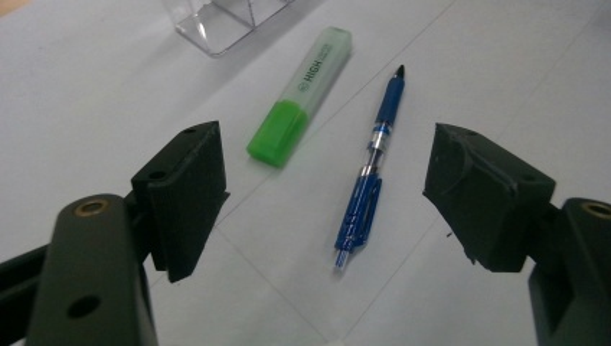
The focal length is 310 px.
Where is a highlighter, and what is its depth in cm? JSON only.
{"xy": [274, 140], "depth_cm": 19.4}
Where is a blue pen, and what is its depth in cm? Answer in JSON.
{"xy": [355, 228], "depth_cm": 17.0}
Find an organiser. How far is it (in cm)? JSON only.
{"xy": [212, 22], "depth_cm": 26.3}
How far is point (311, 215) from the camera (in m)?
0.18
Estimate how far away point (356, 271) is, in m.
0.17
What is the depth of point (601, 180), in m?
0.18
